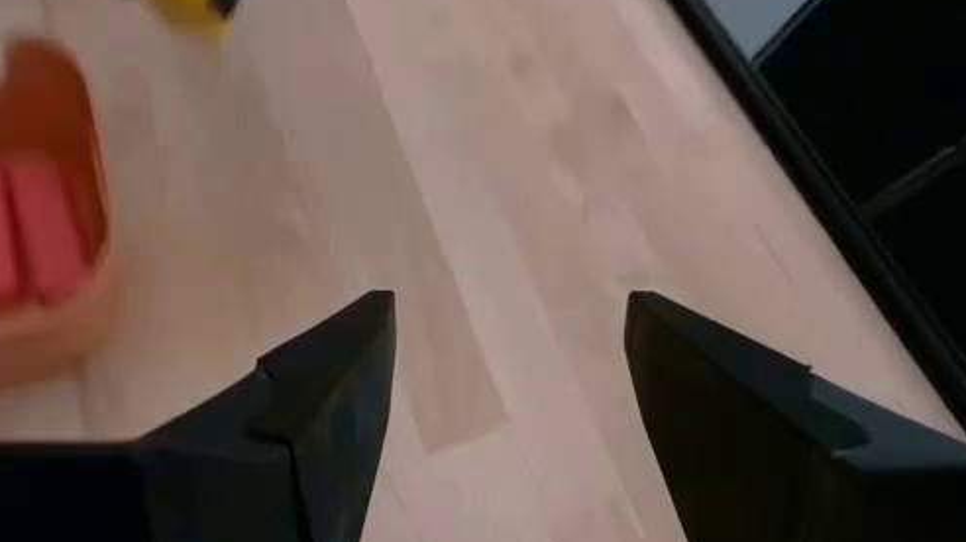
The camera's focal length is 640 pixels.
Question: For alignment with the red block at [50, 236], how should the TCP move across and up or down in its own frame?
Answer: 20.1cm to the left, then 6.2cm down

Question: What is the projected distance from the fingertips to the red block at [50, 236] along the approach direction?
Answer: About 17.3cm

